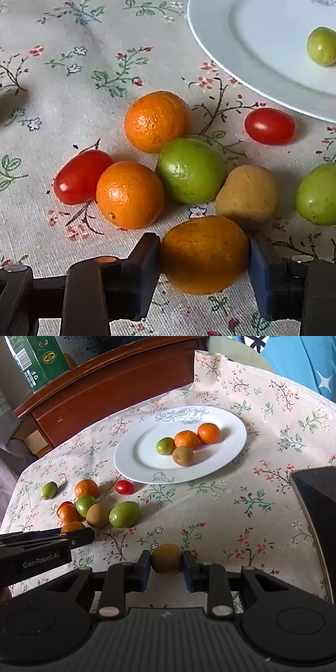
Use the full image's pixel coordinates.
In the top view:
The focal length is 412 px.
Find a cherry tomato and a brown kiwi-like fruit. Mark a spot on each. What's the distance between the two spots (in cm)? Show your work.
Cherry tomato: pixel (80, 176), depth: about 17.7 cm
Brown kiwi-like fruit: pixel (247, 194), depth: about 17.0 cm
Offset across the image: about 7.3 cm
Depth offset = 17.7 - 17.0 = 0.7 cm
Total distance = sqrt(offset across the image^2 + depth offset^2) = sqrt(7.3^2 + 0.7^2) = 7.3 cm
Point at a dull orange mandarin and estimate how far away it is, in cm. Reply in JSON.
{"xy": [204, 253], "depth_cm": 13.7}
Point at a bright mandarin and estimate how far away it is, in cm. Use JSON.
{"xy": [129, 195], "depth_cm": 16.4}
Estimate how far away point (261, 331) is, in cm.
15.2
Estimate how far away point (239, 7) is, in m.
0.296
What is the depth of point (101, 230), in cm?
17.6
